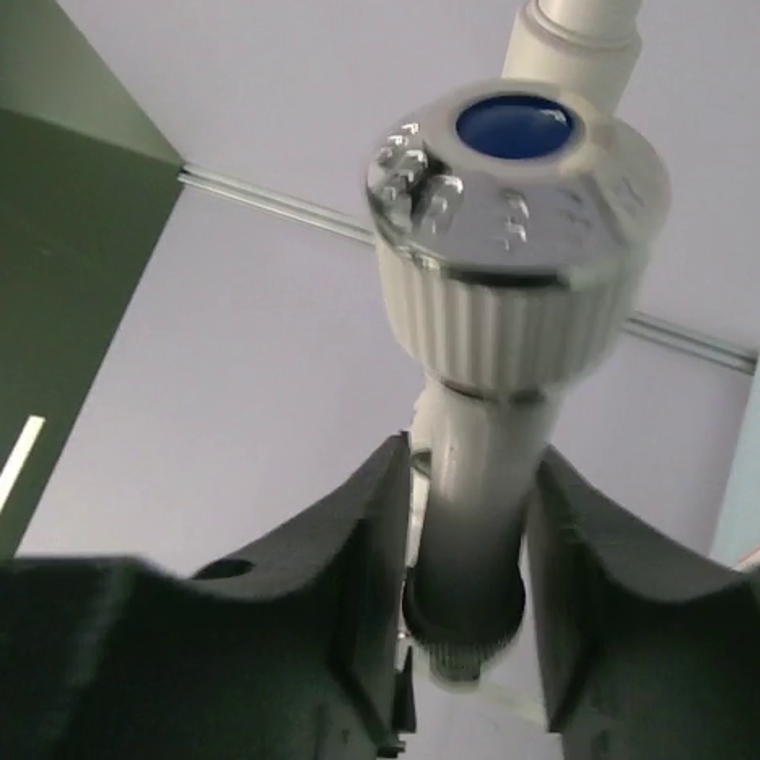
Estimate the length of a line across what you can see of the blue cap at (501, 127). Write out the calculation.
Physical size ≈ 1.7 cm
Edges: (456, 127), (573, 127)
Apparent size = 573 - 456 = 117 px
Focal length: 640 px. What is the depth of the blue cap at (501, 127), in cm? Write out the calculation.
Distance = focal length * physical size / apparent size = 640 * 1.7 / 117 = 9.3 cm
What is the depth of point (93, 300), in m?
1.026
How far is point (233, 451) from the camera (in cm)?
92.1
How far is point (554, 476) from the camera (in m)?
0.113
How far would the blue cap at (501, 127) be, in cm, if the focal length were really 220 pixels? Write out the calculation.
Distance = focal length * physical size / apparent size = 220 * 1.7 / 117 = 3.2 cm
